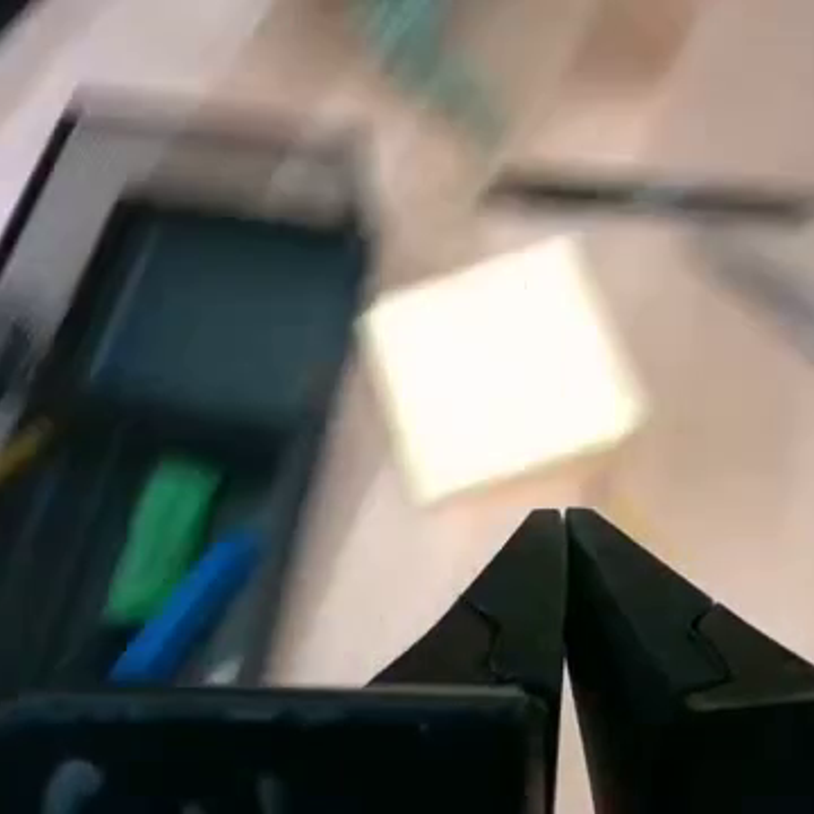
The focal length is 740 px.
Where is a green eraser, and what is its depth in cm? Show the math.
Pixel: (175, 505)
Edges: (136, 622), (190, 461)
Apparent span = √((190 - 136)² + (622 - 461)²) = 170 px
Real span ≈ 5.3 cm
Depth = focal length · real span / apparent span = 740 · 5.3 / 170 = 23.1 cm
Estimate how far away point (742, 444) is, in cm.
26.9
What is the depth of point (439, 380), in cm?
26.0
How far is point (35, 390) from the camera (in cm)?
25.3
